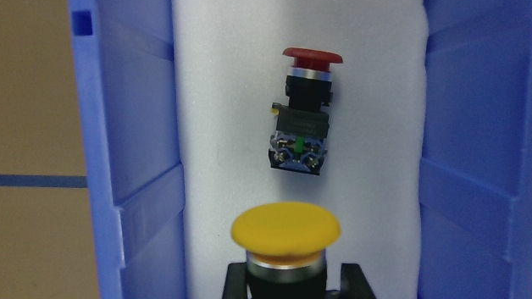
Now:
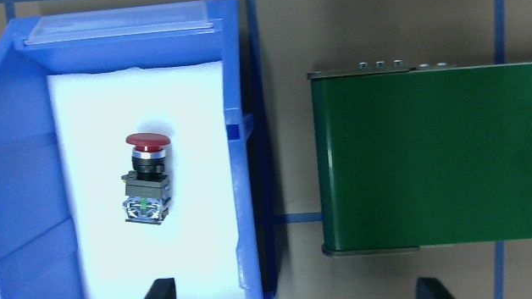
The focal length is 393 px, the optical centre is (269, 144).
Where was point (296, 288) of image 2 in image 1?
hidden
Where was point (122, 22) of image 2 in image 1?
out of view
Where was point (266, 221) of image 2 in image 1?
hidden
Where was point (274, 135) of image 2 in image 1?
hidden
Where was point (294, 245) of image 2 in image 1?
hidden
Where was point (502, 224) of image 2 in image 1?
out of view
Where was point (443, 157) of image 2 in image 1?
out of view
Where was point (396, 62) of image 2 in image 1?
out of view
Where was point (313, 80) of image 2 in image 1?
out of view
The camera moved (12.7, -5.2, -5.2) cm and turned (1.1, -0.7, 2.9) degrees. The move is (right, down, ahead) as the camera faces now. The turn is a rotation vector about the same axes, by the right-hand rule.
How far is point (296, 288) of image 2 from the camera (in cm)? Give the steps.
Same point in image 1: hidden, so can't triangulate
Estimated depth ≈ 42.0 cm
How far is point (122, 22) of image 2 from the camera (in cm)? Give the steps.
Same point in image 1: out of view, so can't triangulate
Estimated depth ≈ 33.2 cm
